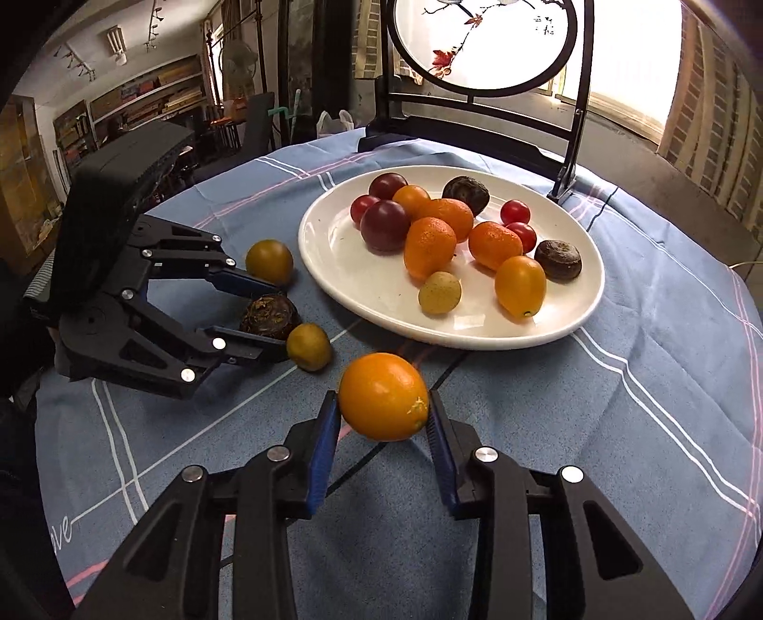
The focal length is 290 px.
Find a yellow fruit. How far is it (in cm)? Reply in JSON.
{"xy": [308, 347], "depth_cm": 15.8}
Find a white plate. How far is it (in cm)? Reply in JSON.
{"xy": [375, 287], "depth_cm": 20.9}
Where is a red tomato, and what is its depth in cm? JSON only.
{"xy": [515, 210], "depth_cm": 24.7}
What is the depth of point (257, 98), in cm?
145.1
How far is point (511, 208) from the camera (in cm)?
24.8
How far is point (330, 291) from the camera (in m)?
0.166
